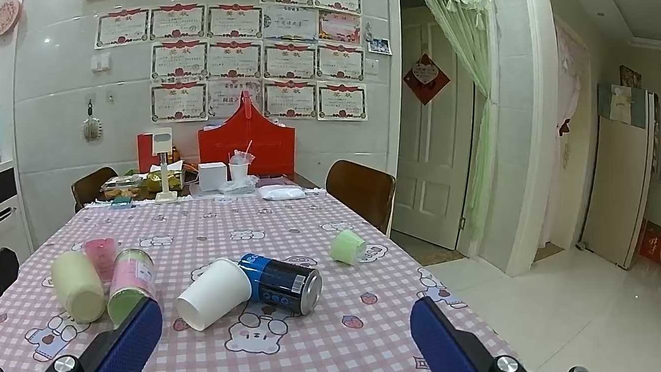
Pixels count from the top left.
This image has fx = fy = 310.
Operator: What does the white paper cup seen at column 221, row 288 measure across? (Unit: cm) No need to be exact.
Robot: About 6 cm.
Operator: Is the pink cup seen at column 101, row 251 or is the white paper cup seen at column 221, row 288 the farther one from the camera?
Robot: The pink cup is further away.
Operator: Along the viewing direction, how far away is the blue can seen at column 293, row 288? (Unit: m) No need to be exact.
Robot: Around 0.39 m.
